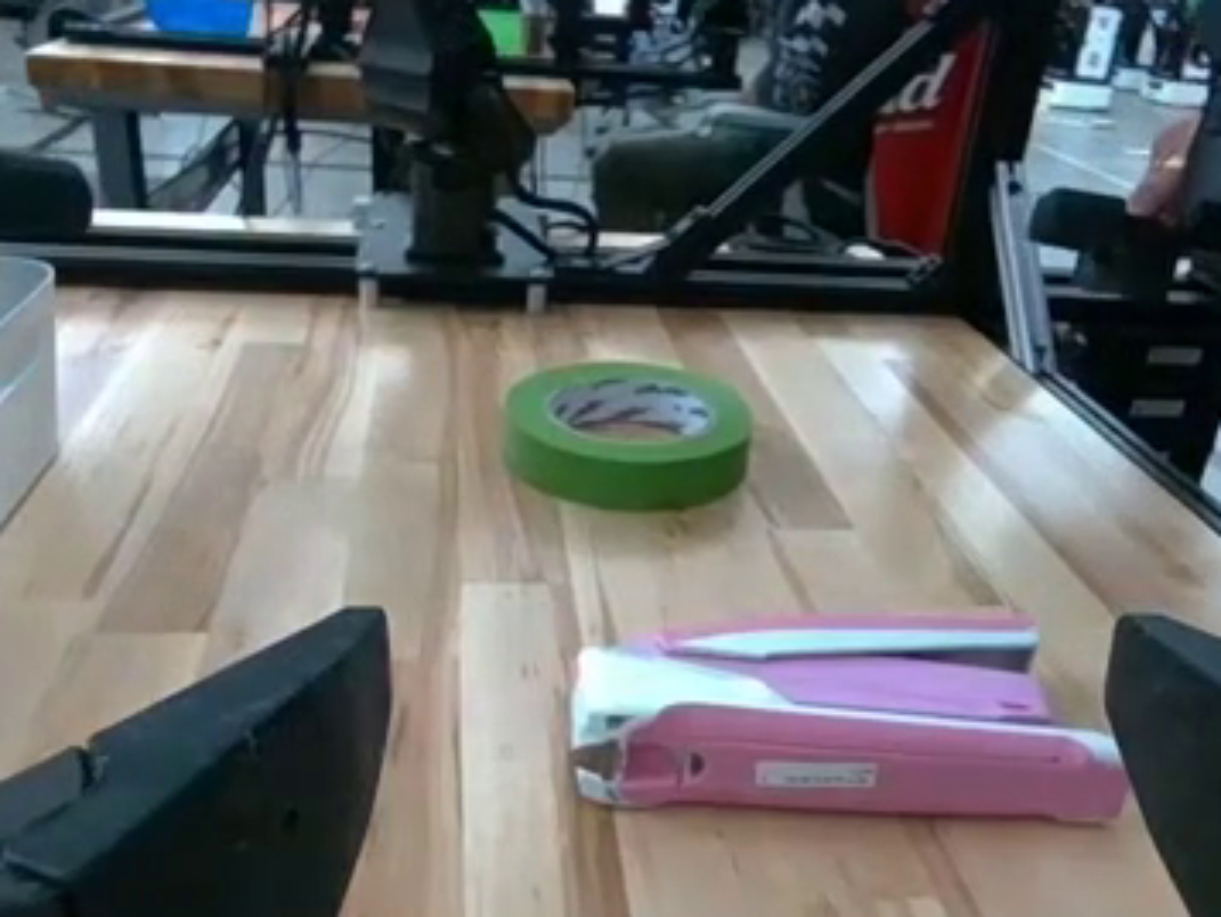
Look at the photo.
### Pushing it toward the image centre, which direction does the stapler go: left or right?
left

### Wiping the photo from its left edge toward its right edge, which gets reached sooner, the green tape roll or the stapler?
the green tape roll

